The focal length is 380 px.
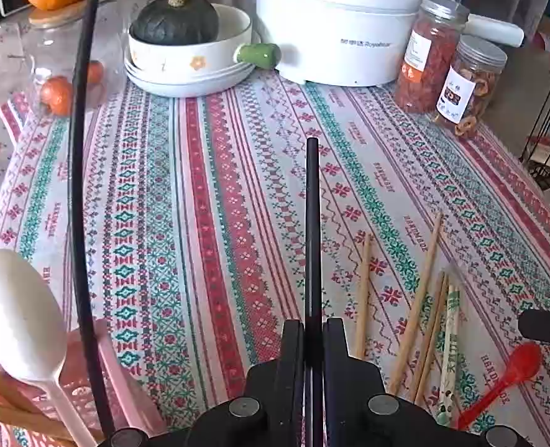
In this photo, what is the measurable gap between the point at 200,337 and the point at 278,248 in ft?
0.313

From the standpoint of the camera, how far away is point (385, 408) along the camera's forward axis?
7.5cm

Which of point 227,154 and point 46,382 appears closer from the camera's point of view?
point 46,382

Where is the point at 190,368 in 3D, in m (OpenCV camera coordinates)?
(-0.057, 0.093, 0.233)

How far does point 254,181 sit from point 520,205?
11.09 inches

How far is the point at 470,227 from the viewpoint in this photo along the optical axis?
1.071ft

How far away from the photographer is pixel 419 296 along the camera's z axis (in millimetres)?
268

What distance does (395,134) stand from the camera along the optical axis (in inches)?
16.23

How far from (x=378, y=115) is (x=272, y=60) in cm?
14.4

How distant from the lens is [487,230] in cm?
32.4

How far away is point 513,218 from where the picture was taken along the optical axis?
33.7 centimetres

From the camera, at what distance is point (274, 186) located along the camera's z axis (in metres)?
0.346

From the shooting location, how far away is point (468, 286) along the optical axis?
0.282 metres

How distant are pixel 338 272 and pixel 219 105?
0.252 meters

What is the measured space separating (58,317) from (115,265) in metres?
0.156

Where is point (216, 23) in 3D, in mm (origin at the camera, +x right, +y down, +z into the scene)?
(-74, -236, 407)

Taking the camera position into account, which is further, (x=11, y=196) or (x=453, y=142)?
(x=453, y=142)

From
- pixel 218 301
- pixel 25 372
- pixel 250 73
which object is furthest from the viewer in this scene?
pixel 250 73

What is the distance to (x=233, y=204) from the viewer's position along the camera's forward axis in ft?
1.078

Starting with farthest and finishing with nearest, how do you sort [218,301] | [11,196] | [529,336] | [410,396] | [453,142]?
[453,142]
[11,196]
[218,301]
[410,396]
[529,336]

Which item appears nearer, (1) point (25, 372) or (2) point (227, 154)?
(1) point (25, 372)

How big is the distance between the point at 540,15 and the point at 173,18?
1346mm

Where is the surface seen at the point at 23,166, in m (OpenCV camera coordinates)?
(-0.272, -0.062, 0.344)
